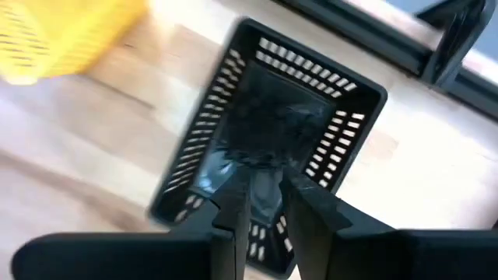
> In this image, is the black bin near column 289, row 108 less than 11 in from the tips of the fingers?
yes
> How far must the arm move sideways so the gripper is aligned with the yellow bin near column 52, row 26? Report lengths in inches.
left: 7.1
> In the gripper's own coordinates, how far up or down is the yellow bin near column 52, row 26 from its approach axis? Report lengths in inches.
up: 2.8
